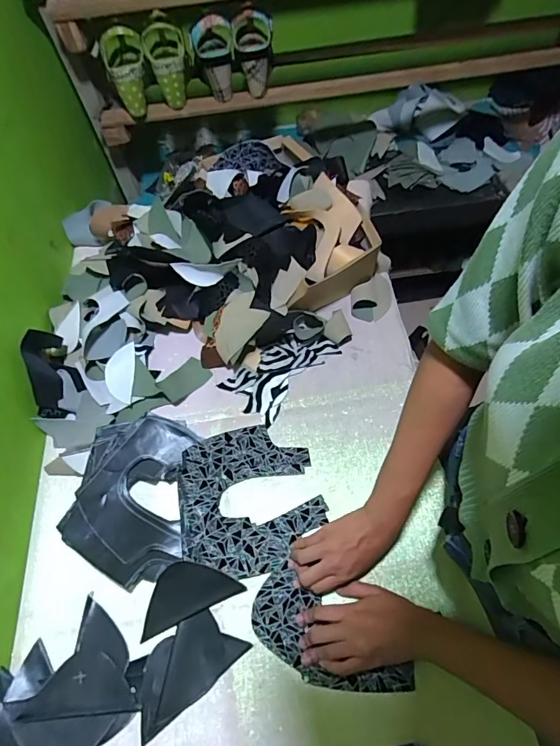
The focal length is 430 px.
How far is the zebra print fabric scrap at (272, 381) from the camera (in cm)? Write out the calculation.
Endpoints: (322, 335), (246, 414)
Actual size ~ 18.3 cm
Size in pixels = sqrt((322 - 246)**2 + (414 - 335)**2) = 110 px
Distance from the camera = focal length * actual size / size in pixels = 430 * 18.3 / 110 = 71.5 cm
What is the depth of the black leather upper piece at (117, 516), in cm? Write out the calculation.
Endpoints: (180, 423), (113, 581)
Actual size ~ 24.2 cm
Size in pixels = sqrt((180 - 113)**2 + (581 - 423)**2) = 172 px
Distance from the camera = focal length * actual size / size in pixels = 430 * 24.2 / 172 = 60.5 cm
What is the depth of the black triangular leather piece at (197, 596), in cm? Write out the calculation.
Endpoints: (140, 640), (245, 587)
Actual size ~ 15.1 cm
Size in pixels = sqrt((245 - 140)**2 + (640 - 587)**2) = 118 px
Distance from the camera = focal length * actual size / size in pixels = 430 * 15.1 / 118 = 55.0 cm
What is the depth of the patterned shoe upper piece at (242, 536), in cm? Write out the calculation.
Endpoints: (252, 426), (252, 576)
Actual size ~ 21.3 cm
Size in pixels = 576 - 426 = 150 px
Distance from the camera = focal length * actual size / size in pixels = 430 * 21.3 / 150 = 61.1 cm
